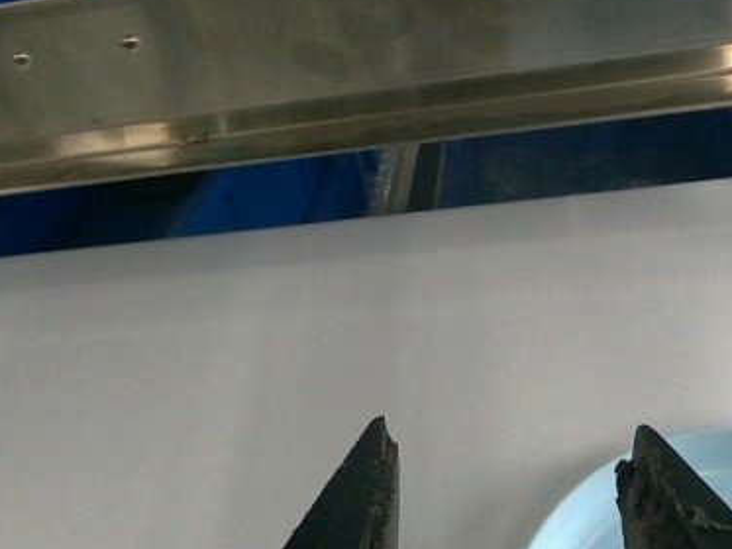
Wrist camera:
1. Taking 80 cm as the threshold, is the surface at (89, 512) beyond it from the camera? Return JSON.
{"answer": false}
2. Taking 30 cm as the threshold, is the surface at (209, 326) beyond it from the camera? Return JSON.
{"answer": true}
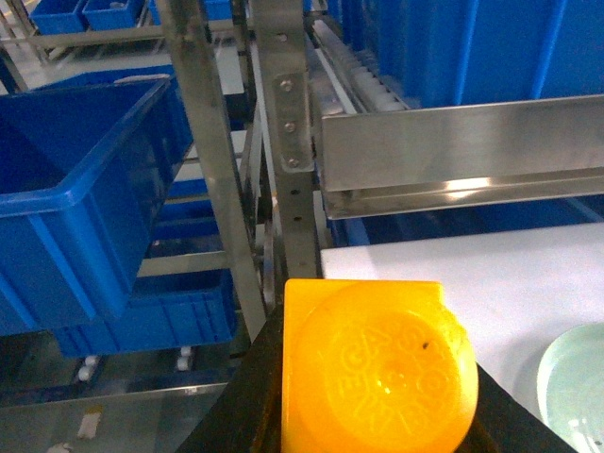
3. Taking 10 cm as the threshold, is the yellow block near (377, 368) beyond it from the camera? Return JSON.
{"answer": false}
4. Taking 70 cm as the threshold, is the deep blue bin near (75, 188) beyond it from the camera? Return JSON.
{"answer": false}
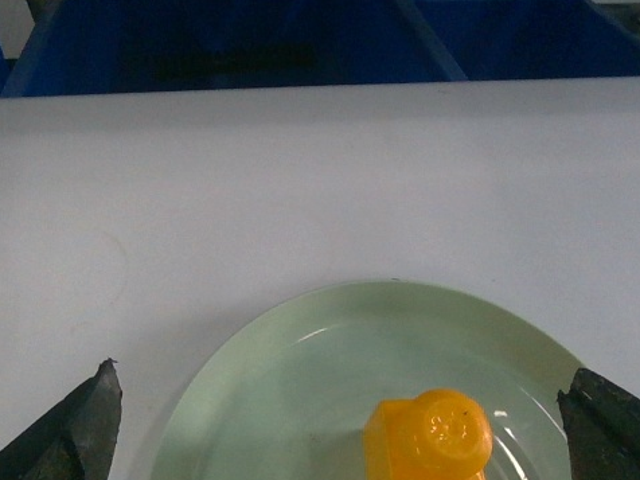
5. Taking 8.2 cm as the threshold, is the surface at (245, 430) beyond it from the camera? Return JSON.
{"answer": true}
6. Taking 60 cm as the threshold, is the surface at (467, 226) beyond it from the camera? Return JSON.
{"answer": false}
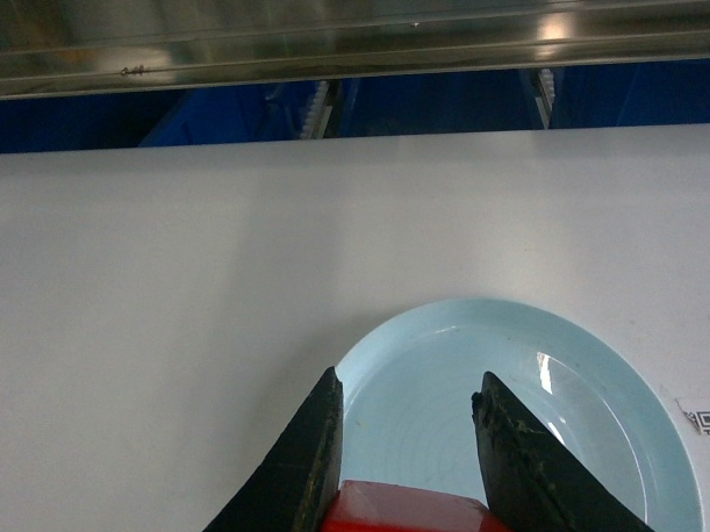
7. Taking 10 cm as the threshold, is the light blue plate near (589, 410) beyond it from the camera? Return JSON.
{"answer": true}
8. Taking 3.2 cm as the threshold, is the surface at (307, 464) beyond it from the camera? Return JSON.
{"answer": true}
